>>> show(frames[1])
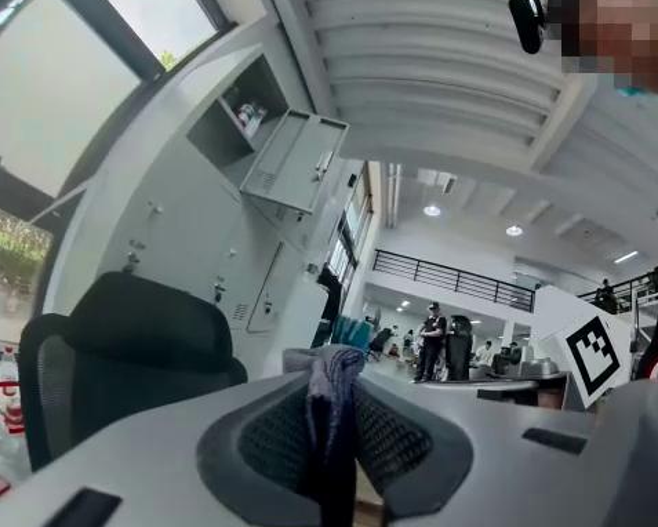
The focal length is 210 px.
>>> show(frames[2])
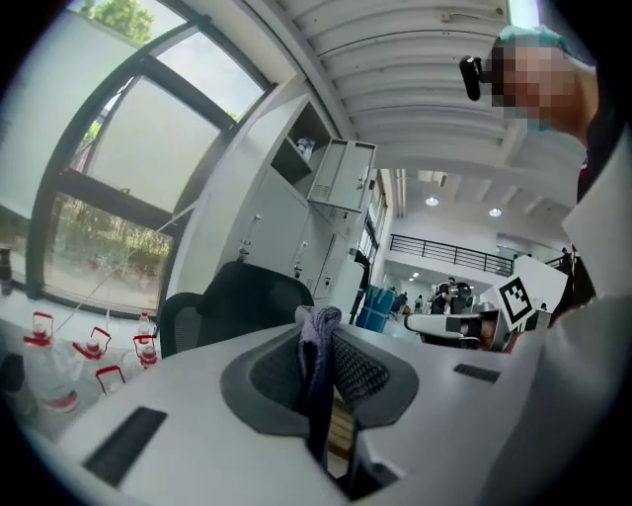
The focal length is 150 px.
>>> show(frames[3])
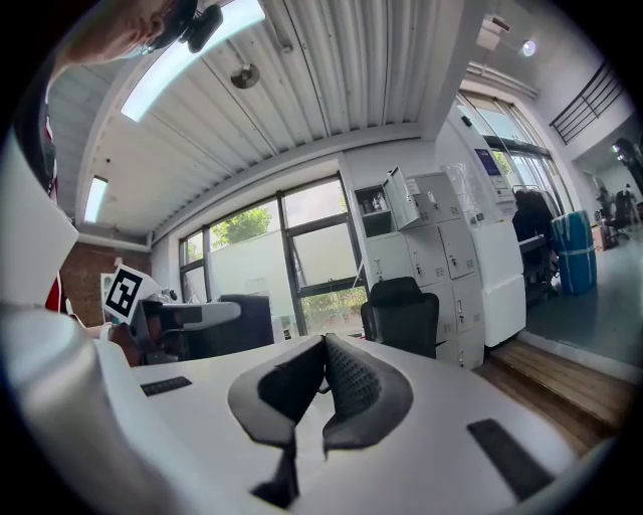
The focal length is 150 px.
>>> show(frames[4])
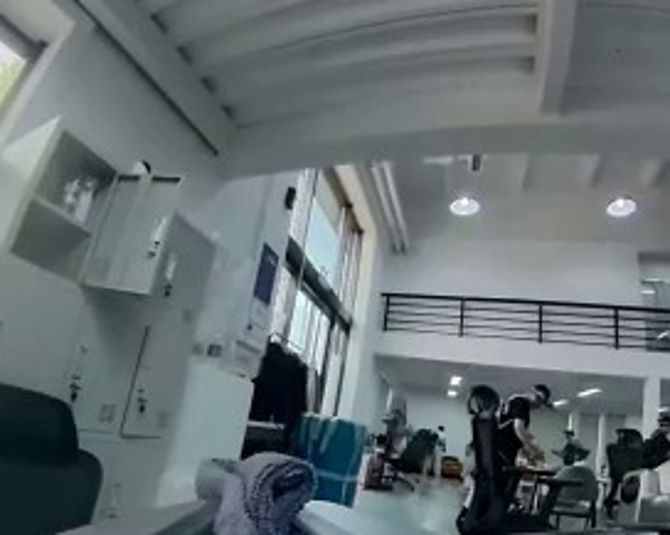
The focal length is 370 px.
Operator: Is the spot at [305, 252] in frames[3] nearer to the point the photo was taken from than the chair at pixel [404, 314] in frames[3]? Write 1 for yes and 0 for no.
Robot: 0
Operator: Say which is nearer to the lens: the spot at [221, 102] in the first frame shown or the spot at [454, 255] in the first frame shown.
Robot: spot at [221, 102] in the first frame shown
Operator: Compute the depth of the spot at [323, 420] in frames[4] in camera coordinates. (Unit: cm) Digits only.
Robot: 278.0
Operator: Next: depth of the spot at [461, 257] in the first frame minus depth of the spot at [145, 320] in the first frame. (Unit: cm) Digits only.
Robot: 608.6
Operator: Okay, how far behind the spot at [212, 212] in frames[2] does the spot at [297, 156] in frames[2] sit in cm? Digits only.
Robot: 11.8
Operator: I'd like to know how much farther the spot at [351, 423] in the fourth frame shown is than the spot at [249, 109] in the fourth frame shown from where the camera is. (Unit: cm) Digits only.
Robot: 39.0
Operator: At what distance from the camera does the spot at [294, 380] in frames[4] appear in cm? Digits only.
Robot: 328.6
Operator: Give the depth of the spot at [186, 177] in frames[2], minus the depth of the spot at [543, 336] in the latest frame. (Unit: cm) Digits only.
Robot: -611.6
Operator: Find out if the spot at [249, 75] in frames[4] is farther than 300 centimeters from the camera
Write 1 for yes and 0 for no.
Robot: 0
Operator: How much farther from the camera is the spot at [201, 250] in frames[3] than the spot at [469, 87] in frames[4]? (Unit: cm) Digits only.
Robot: 56.6
